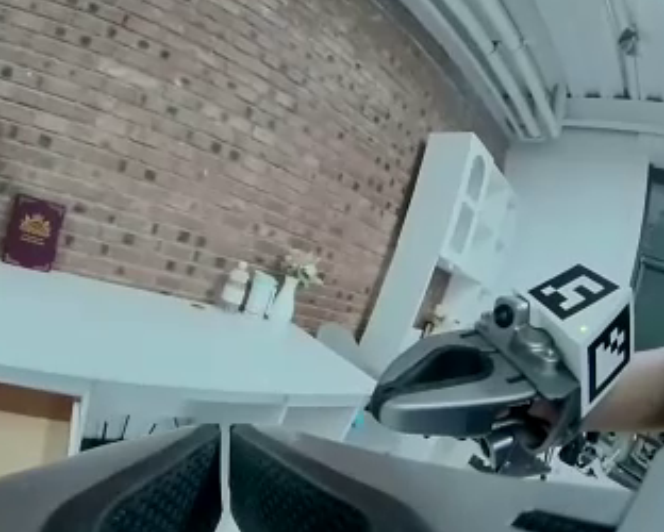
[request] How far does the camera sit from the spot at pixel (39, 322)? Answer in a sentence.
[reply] The estimated depth of the spot at pixel (39, 322) from the camera is 0.48 m.
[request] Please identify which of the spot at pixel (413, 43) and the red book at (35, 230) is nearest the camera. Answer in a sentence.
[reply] The nearer to the camera, of the spot at pixel (413, 43) and the red book at (35, 230), is the red book at (35, 230).
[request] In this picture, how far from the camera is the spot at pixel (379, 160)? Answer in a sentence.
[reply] The z-distance from the camera to the spot at pixel (379, 160) is 1.66 m.
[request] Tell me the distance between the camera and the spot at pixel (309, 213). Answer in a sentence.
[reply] As far as I can tell, the spot at pixel (309, 213) is 1.43 m from the camera.
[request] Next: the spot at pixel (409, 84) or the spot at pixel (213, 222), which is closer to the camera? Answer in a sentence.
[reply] Comparing the spot at pixel (409, 84) and the spot at pixel (213, 222), the smaller distance from the camera belongs to the spot at pixel (213, 222).
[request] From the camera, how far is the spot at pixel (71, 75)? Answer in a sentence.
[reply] The picture puts the spot at pixel (71, 75) at a depth of 0.67 m.
